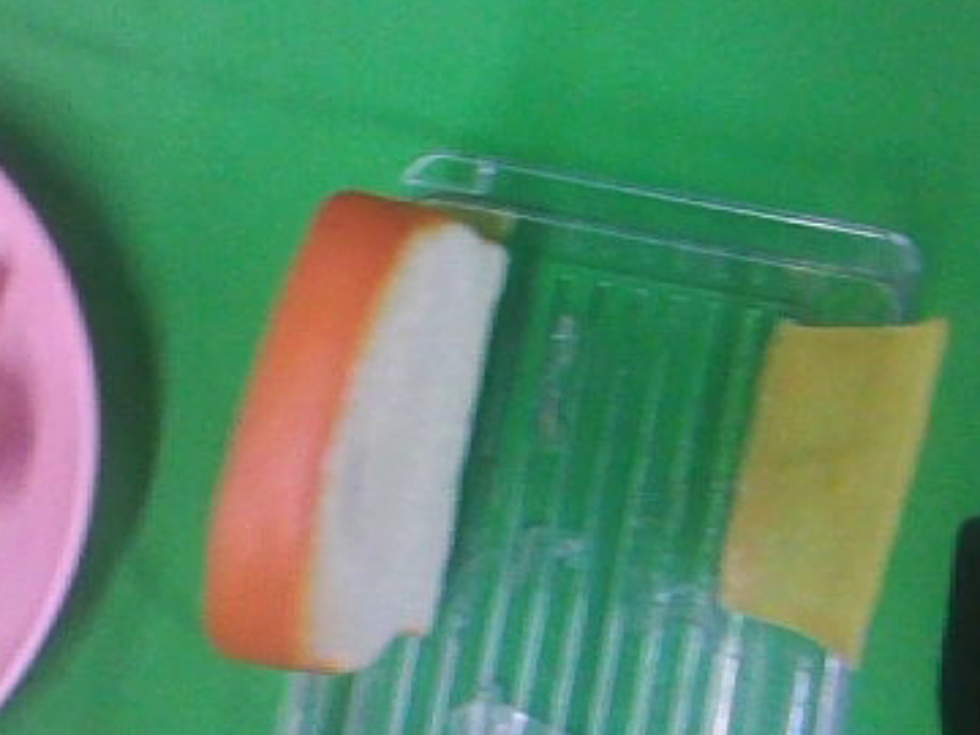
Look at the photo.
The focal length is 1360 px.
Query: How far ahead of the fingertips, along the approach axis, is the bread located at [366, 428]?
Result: I'd say 13 centimeters.
